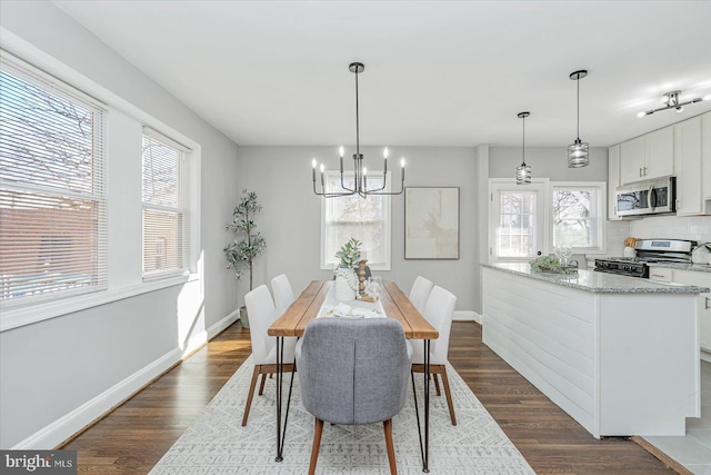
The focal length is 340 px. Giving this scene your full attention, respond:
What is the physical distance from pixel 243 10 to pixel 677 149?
473cm

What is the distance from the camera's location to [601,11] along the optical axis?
197 centimetres

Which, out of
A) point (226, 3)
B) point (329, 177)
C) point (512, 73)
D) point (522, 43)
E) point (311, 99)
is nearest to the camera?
point (226, 3)

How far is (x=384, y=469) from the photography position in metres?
1.79

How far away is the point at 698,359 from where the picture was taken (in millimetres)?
2047

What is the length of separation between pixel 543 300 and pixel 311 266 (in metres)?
3.03

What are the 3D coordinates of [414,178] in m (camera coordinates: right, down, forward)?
(0.86, -0.85, 4.86)

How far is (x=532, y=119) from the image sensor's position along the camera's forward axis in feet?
12.4

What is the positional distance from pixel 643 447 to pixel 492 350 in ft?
5.42

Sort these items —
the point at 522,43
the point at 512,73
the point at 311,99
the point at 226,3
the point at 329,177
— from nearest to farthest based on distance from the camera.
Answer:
the point at 226,3 < the point at 522,43 < the point at 512,73 < the point at 311,99 < the point at 329,177

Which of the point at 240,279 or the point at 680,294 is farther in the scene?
the point at 240,279

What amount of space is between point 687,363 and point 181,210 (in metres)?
4.22

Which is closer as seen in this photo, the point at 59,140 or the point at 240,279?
the point at 59,140

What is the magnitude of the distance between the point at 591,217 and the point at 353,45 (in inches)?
177

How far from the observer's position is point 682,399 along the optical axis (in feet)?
6.75

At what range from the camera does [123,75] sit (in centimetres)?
251

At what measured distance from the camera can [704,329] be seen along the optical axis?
3.33m

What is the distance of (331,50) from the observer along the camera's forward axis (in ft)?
7.84

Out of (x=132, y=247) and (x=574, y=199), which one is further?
(x=574, y=199)

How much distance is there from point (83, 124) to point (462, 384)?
3402 mm

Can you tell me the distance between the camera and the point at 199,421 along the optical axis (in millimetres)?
2246

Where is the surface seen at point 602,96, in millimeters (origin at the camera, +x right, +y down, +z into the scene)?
(2315, -1321, 3152)

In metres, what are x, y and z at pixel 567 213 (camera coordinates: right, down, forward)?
(3.12, -0.36, 4.96)
